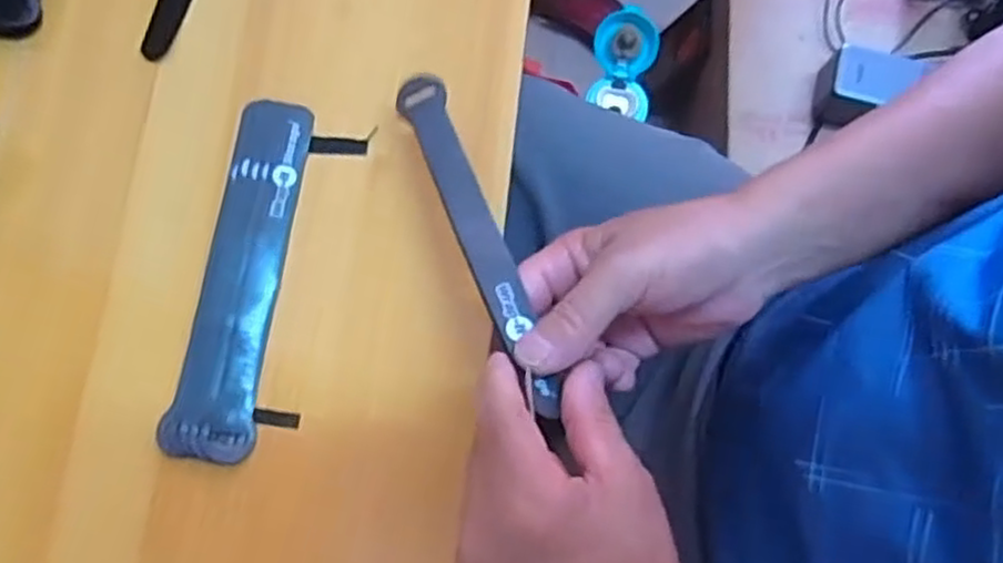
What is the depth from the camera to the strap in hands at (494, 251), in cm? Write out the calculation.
Opposite edges: (411, 77), (575, 475)
Actual size across the view ≈ 20.8 cm
Size in the image = √((575 − 411)² + (475 − 77)²) = 430 px
Focal length ≈ 790 px
Depth = focal length × actual size ÷ size in the image = 790 × 20.8 ÷ 430 = 38.2 cm
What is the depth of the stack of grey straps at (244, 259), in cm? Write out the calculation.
Opposite edges: (267, 100), (203, 461)
Actual size across the view ≈ 20.2 cm
Size in the image = √((267 − 203)² + (461 − 100)²) = 367 px
Depth = focal length × actual size ÷ size in the image = 790 × 20.2 ÷ 367 = 43.5 cm
